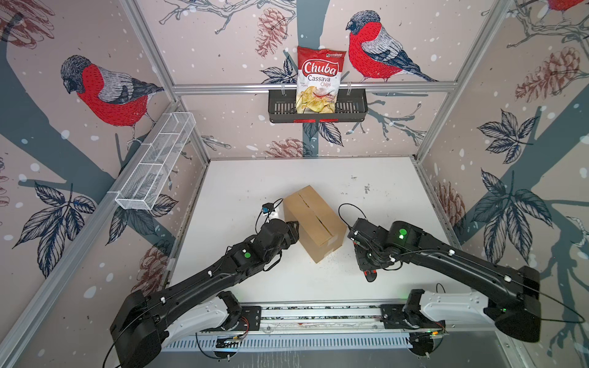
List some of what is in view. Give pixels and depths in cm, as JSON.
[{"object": "aluminium base rail", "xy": [279, 327], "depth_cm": 73.2}]
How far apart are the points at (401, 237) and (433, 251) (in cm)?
6.5
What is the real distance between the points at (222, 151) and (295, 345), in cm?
95.7
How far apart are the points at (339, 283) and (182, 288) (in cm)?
56.8
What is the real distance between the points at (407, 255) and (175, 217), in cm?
95.8
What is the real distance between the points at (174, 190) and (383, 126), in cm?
104.3
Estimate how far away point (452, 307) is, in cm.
55.1
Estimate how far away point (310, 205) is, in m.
0.85
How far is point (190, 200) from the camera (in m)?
1.12
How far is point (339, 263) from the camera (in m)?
0.87
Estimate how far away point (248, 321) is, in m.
0.73
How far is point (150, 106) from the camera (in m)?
0.84
